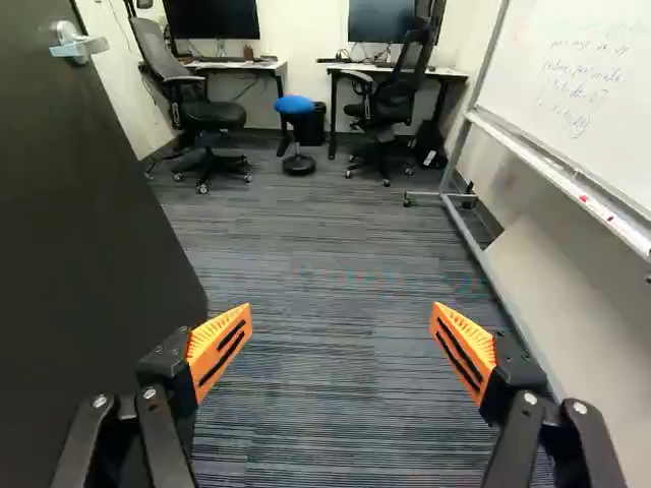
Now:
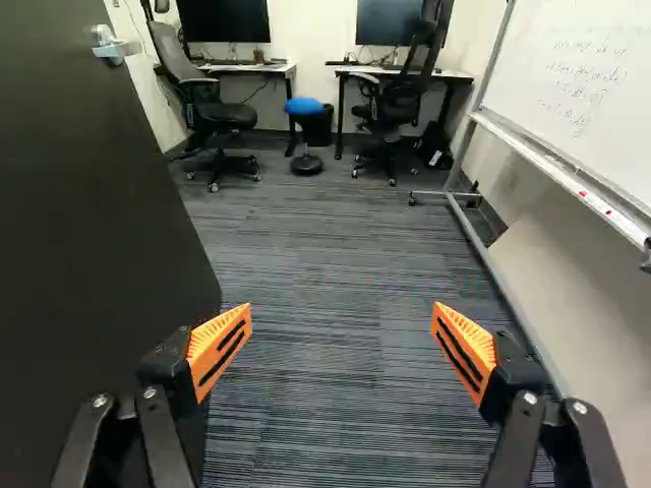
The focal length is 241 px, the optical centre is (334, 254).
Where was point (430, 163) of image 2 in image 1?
[425, 163]
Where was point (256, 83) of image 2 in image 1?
[246, 81]
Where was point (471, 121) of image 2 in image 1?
[466, 120]
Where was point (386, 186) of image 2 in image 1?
[380, 187]
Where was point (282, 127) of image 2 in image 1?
[273, 126]
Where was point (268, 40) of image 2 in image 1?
[257, 36]
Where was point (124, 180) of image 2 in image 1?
[91, 190]
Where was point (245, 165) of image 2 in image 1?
[236, 165]
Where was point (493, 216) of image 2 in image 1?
[489, 217]
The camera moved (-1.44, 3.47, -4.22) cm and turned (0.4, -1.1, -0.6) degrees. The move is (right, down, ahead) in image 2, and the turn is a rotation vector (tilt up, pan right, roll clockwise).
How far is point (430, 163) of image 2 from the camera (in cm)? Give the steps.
In image 1: (425, 163)
Lens distortion: small
With the camera's turn undone = (425, 163) rotated by (-0.4, 1.1, 0.6) degrees = (431, 165)
Shift in y = 165 - 163 = 2 px, too small to triangulate
Estimated depth ≈ 246.2 cm
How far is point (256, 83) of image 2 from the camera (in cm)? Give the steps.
In image 1: (246, 81)
Lens distortion: small
With the camera's turn undone = (246, 81) rotated by (-0.4, 1.1, 0.6) degrees = (253, 84)
Shift in x = 253 - 256 = -3 px, too small to triangulate
Estimated depth ≈ 268.9 cm
